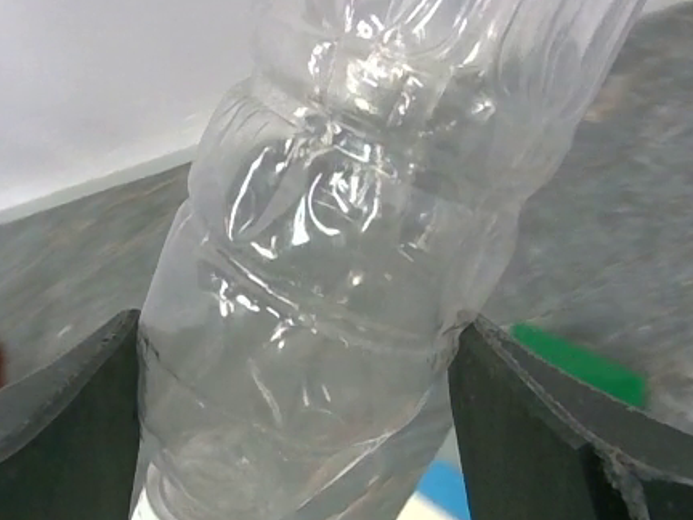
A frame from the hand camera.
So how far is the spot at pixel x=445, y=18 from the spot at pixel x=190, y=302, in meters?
0.081 meters.
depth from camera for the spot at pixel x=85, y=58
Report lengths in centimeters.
48.2 centimeters.
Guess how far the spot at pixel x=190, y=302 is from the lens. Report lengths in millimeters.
141 millimeters.
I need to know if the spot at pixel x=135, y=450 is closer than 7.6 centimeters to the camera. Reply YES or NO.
NO.
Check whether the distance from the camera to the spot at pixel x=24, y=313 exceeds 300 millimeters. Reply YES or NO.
YES.
